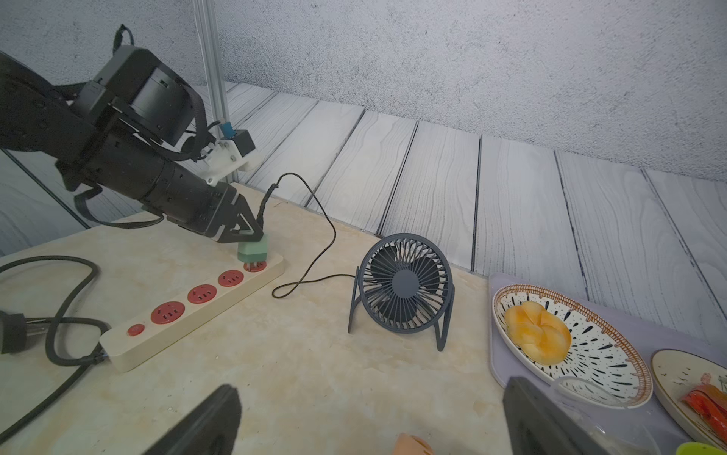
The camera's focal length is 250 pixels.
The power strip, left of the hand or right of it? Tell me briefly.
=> Left, I think.
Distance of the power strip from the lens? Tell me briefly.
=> The depth is 34.3 centimetres.
